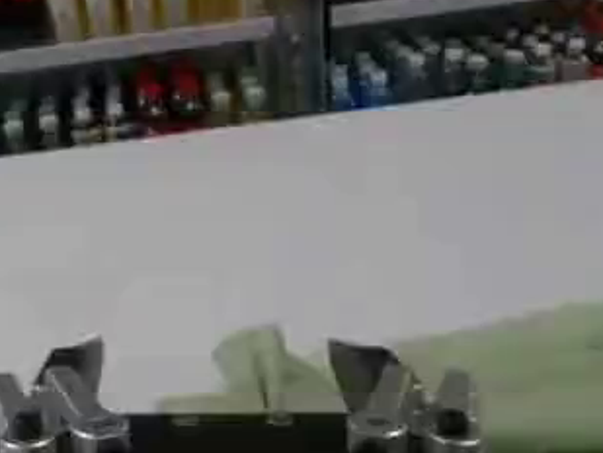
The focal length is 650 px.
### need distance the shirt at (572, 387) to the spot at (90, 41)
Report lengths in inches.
42.9

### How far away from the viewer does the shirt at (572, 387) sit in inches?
13.0

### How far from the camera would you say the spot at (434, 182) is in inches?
20.0

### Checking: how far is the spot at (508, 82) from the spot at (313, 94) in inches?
17.6

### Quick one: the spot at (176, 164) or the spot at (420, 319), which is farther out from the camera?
spot at (176, 164)

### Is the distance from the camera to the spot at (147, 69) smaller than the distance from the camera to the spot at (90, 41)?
nope

